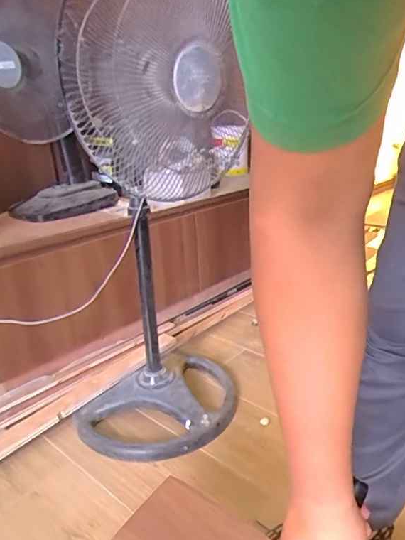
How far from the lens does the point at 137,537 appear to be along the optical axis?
52.6 centimetres

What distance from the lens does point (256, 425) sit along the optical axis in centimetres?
100.2

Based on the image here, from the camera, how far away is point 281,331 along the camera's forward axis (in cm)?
33.1

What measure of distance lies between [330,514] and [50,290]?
97.9 centimetres

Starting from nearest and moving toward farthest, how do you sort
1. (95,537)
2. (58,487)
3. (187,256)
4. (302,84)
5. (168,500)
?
(302,84) → (168,500) → (95,537) → (58,487) → (187,256)

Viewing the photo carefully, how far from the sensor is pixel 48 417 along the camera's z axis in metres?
1.01

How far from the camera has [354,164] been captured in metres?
0.29

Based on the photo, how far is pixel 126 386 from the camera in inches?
42.52

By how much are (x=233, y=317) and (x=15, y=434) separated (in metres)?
0.76

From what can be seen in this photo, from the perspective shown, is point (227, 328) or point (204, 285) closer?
point (227, 328)

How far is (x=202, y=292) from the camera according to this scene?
1.69 m

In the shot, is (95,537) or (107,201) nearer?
(95,537)

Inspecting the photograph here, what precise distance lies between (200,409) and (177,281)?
0.58 meters

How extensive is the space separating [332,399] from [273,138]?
0.20 meters

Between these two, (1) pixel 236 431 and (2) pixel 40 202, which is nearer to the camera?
(1) pixel 236 431

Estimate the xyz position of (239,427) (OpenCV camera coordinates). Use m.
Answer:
(0.090, 0.375, 1.002)

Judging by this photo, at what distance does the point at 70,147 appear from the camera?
1.37m

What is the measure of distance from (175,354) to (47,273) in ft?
1.37

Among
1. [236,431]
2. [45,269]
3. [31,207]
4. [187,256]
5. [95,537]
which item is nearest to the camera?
[95,537]

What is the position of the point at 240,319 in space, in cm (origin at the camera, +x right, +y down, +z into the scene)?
(13.4, 17.3, 148.1)

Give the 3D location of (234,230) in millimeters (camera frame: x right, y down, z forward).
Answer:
(127, -146, 1659)

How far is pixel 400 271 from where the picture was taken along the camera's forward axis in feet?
1.63

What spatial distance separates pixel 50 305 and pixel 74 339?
0.14 metres
